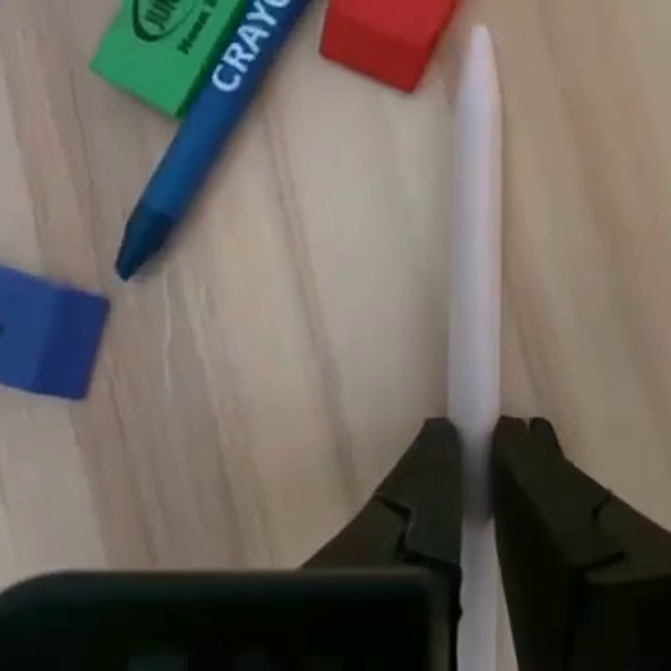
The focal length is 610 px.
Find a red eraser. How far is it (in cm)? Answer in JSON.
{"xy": [392, 28], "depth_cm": 11.0}
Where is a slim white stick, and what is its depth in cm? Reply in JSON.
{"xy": [478, 245], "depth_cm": 10.9}
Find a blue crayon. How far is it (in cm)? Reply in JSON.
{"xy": [213, 131], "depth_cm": 11.1}
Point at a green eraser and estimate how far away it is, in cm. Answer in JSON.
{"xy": [187, 47], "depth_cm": 11.2}
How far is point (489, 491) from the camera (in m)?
0.108
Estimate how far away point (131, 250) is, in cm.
11.1
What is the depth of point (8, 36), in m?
0.122
